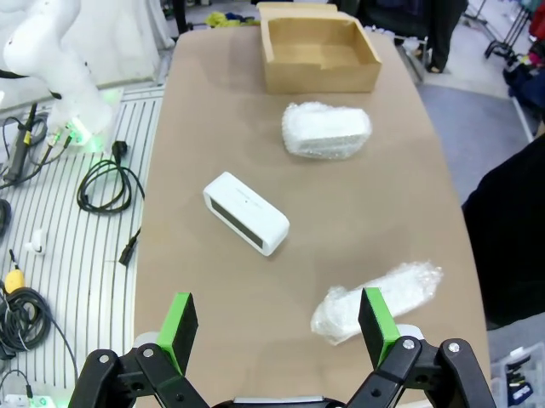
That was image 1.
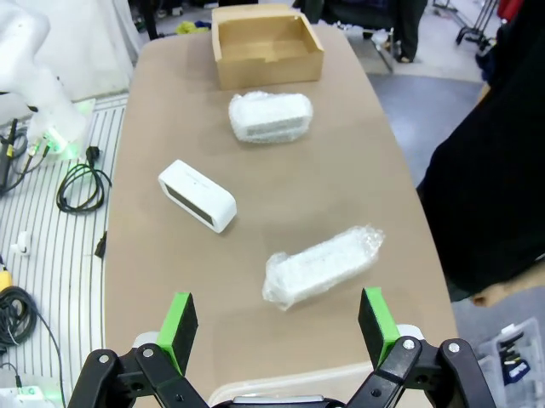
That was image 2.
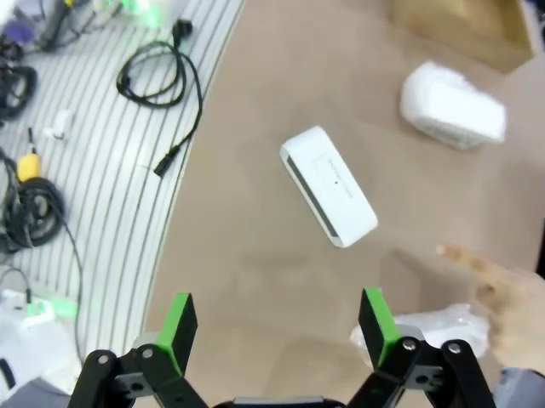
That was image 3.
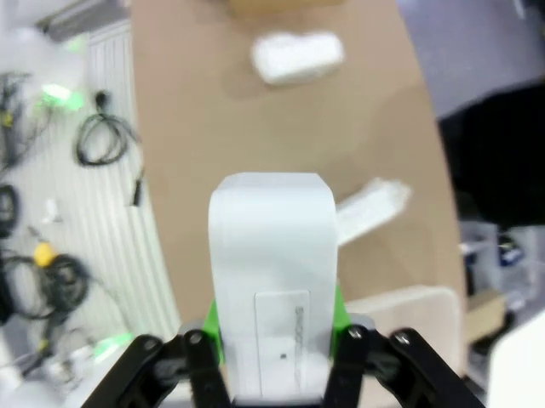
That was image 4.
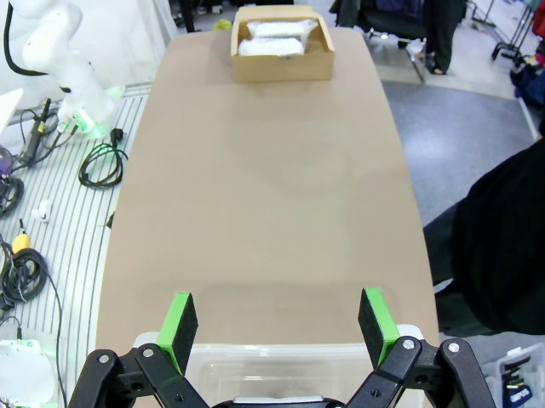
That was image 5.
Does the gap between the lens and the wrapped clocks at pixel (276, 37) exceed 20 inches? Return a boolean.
true
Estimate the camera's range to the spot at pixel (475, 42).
roughly 96.8 inches
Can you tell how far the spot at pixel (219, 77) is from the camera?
roughly 29.3 inches
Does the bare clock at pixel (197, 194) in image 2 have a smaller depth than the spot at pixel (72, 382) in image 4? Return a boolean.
true
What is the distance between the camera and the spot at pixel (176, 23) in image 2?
roughly 89.7 inches
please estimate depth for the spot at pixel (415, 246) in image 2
roughly 20.5 inches
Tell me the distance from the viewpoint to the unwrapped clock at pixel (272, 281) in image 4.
roughly 4.6 inches
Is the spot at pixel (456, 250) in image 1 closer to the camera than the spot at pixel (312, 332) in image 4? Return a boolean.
false
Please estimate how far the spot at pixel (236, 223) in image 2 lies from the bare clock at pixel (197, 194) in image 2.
roughly 3.7 inches
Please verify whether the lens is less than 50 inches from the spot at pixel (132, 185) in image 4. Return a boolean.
true
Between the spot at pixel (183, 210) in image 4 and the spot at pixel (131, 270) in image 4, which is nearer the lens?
the spot at pixel (183, 210) in image 4
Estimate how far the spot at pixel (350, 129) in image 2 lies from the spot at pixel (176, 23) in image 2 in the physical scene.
roughly 95.1 inches
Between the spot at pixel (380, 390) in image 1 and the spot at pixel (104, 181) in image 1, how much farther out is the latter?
roughly 23.8 inches
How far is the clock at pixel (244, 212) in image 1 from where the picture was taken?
roughly 17.3 inches
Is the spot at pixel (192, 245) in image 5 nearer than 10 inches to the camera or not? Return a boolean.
false
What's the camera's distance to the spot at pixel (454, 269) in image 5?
roughly 25.6 inches
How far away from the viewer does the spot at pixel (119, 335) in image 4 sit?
roughly 27.3 inches
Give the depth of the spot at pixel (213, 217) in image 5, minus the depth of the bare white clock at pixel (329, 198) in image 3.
9.3 inches
